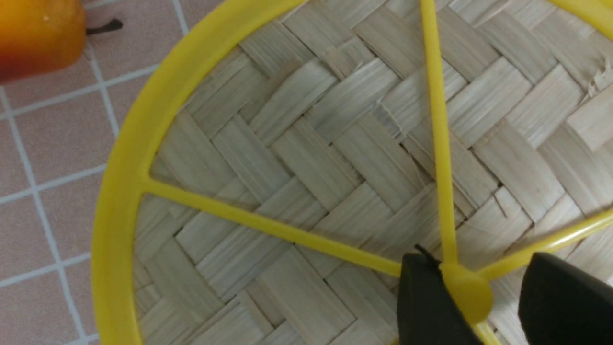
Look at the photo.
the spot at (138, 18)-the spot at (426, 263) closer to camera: The spot at (426, 263).
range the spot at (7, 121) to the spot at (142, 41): 8.1 cm.
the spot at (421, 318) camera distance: 8.7 cm.
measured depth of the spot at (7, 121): 22.4 cm.
